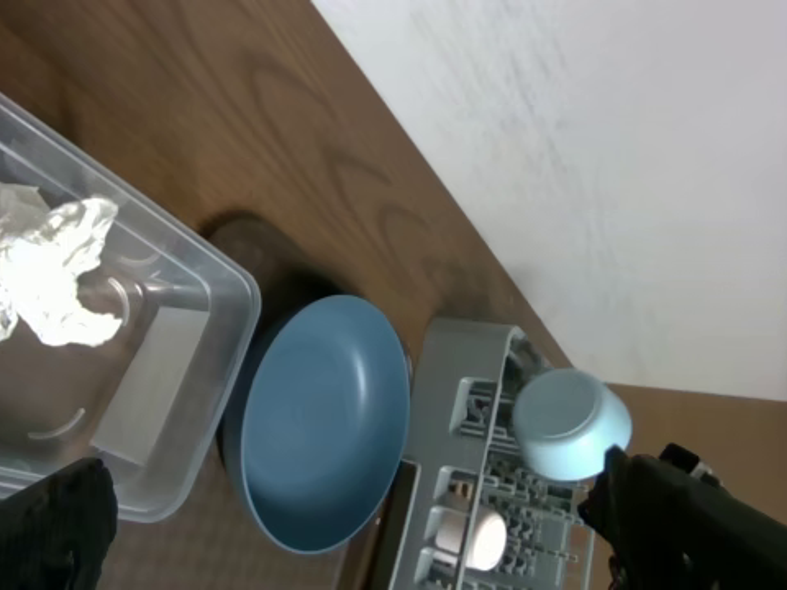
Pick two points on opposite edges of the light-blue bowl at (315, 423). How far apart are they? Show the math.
Real span ≈ 19.8 cm
Opposite edges: (275, 541), (362, 299)
Apparent span = √((362 − 275)² + (541 − 299)²) = 257 px
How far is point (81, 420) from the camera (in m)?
0.32
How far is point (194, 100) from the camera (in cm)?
37.5
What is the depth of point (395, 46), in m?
0.49
